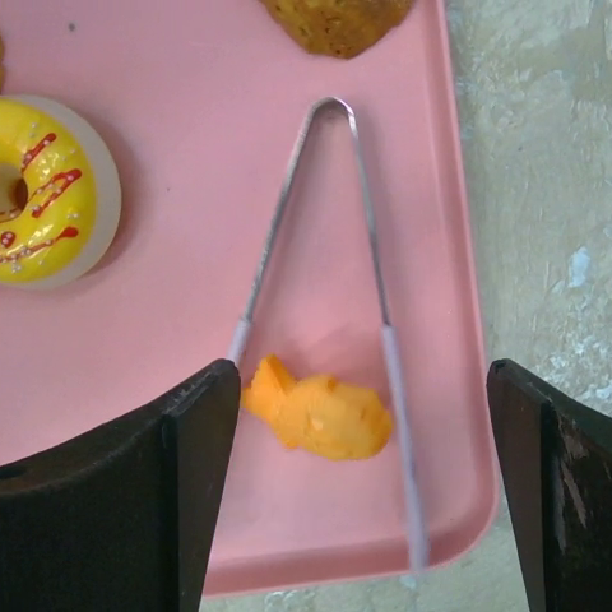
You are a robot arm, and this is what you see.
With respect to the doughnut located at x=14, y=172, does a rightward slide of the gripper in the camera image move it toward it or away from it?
away from it

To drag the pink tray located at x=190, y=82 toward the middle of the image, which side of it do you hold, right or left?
right

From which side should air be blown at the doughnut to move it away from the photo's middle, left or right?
right

